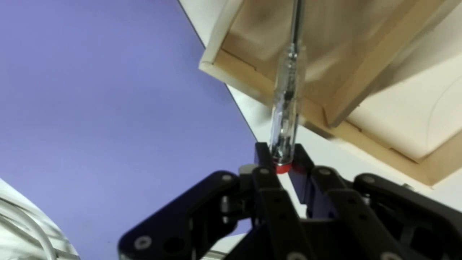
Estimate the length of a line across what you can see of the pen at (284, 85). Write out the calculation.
Real size ≈ 1.3 cm
Edge pixels: (275, 85), (298, 87)
Apparent size = √((298 - 275)² + (87 - 85)²) = 23 px
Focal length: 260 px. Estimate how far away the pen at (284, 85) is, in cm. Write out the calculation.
Depth = focal length × real size / apparent size = 260 × 1.3 / 23 = 14.7 cm
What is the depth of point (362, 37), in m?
0.157
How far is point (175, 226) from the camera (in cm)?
9.0
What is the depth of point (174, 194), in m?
0.259
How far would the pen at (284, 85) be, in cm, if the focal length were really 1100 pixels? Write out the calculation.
Depth = focal length × real size / apparent size = 1100 × 1.3 / 23 = 62.2 cm
